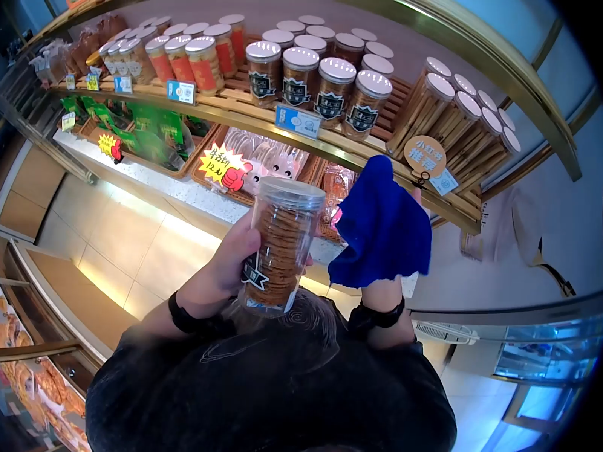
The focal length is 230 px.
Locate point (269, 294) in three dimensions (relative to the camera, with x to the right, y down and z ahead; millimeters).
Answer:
(-32, 72, 237)

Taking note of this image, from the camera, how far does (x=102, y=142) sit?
0.680 metres

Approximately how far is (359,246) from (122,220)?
199.6cm

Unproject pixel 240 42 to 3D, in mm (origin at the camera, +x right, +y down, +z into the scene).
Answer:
(-132, -450, 423)

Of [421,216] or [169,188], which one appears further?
[169,188]

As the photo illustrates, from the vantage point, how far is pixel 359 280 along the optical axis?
0.281m

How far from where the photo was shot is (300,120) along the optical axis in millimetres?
425

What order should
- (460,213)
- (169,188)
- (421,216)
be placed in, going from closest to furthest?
(421,216), (460,213), (169,188)

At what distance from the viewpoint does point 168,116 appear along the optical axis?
24.80 inches

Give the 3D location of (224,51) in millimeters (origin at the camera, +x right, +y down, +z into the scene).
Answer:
(-160, -401, 399)

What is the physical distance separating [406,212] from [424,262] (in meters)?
0.061

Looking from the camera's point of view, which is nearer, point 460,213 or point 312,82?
point 312,82

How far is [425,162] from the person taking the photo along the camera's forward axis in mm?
402

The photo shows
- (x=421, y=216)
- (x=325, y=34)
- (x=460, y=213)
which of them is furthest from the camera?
(x=460, y=213)

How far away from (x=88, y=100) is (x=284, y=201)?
129.7cm

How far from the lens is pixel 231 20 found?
0.367 meters

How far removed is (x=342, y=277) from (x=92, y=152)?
133.2 cm

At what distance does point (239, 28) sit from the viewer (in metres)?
0.386

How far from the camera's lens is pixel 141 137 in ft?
2.037

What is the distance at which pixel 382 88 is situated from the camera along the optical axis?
13.04 inches

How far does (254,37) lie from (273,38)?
0.504ft

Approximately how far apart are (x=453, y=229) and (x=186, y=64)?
1195 millimetres
